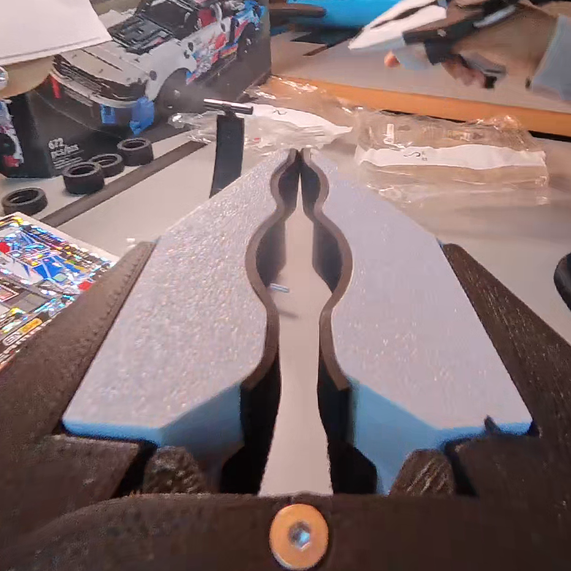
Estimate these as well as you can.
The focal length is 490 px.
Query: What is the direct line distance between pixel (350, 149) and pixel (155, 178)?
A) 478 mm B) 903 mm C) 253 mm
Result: C
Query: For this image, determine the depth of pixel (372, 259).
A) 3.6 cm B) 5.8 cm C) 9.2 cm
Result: C
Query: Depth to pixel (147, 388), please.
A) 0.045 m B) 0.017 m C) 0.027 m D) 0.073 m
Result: D
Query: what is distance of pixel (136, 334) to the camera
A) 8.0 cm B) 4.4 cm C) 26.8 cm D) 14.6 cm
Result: A
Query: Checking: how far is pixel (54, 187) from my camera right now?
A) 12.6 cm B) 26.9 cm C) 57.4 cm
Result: C
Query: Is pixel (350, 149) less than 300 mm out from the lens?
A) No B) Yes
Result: A
